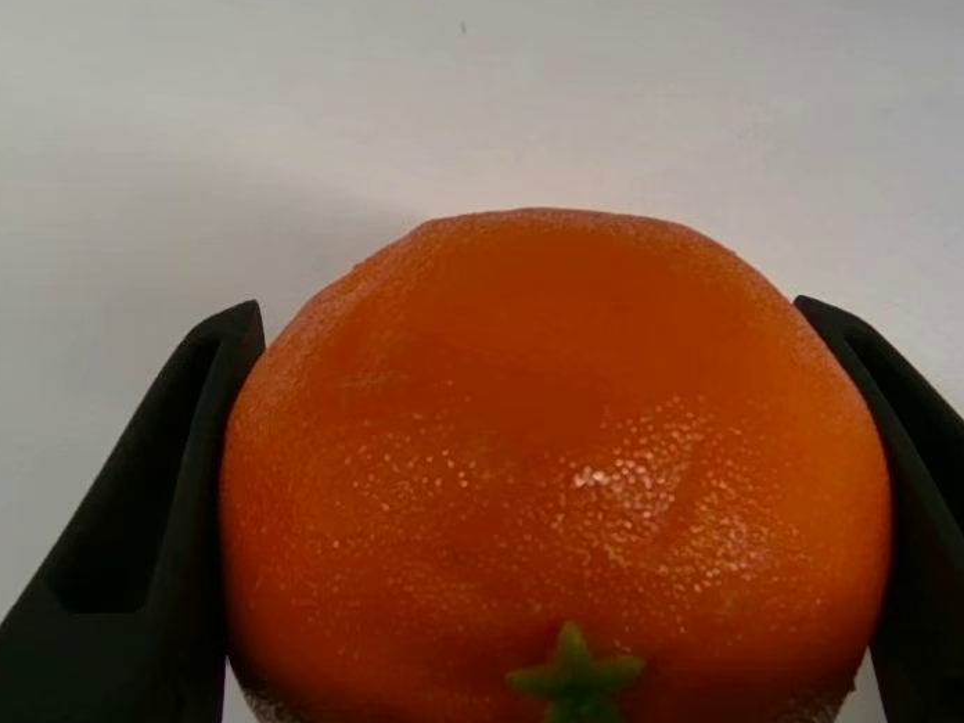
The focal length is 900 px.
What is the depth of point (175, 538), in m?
0.082
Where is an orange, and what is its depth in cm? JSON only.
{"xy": [557, 521], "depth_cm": 7.0}
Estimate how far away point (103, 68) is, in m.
0.160
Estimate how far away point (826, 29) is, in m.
0.153
